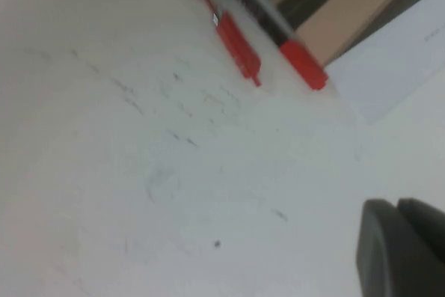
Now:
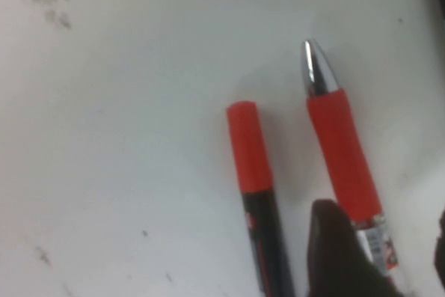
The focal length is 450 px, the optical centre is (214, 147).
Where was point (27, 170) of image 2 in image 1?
[52, 12]
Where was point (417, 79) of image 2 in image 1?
out of view
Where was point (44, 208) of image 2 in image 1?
[64, 26]
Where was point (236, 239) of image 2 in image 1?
[154, 21]
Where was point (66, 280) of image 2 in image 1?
[83, 55]
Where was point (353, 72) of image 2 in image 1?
out of view
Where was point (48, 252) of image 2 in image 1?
[71, 45]
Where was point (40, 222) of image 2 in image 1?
[64, 33]
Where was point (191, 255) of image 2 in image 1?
[136, 32]
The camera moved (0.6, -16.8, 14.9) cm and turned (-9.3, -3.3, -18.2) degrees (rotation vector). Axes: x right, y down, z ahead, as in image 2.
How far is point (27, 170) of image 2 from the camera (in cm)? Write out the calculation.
Match in image 1: (52, 12)
Lens distortion: small
Without the rotation = (52, 12) rotated by (9.3, 3.3, 18.2) degrees = (134, -112)
Disparity in y = -112 − 170 = -282 px
Pixels from centre = -112 − 147 = -259 px
Depth = (focal length × move down − pixels from centre × move ahead) / disparity = (450 × (-16.8) − (-259) × 14.9) / (-282) = (-7560 − (-3859.1)) / (-282) = -3700.9 / (-282) = 13.1 cm
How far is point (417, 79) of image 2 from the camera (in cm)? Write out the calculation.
Match in image 1: out of view, so can't triangulate
Estimated depth ≈ 14.4 cm
